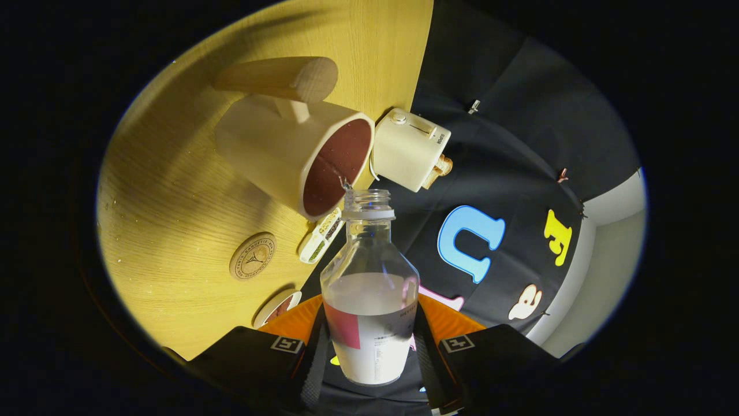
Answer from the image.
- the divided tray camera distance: Not in view.
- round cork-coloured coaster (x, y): 253,256
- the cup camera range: 0.07 metres.
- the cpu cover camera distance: Not in the image.
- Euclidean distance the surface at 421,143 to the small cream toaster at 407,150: 0.03 metres.
